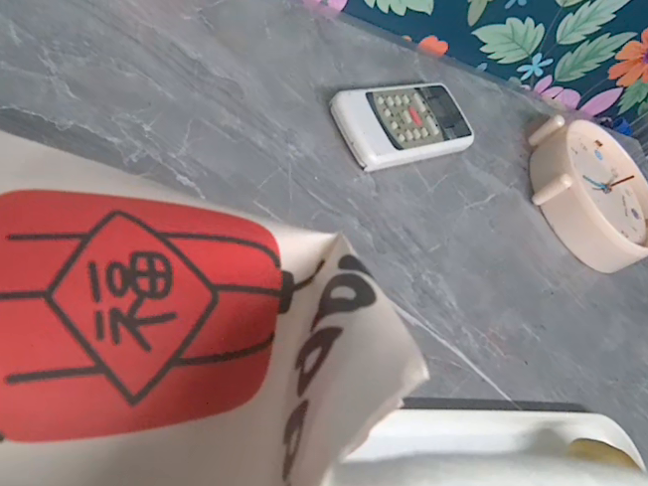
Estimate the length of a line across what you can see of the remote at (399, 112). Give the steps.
Actual span ≈ 5.6 cm
Opposite edges: (393, 86), (410, 161)
Span in pixels = √((410 − 393)² + (161 − 86)²) = 77 px
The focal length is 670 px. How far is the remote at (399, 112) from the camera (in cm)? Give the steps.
Distance from the camera = focal length × actual span ÷ span in pixels = 670 × 5.6 ÷ 77 = 48.7 cm
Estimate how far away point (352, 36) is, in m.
0.508
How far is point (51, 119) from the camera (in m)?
0.324
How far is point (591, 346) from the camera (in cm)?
51.0
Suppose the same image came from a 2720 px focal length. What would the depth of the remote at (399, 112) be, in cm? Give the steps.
Distance from the camera = focal length × actual span ÷ span in pixels = 2720 × 5.6 ÷ 77 = 197.8 cm
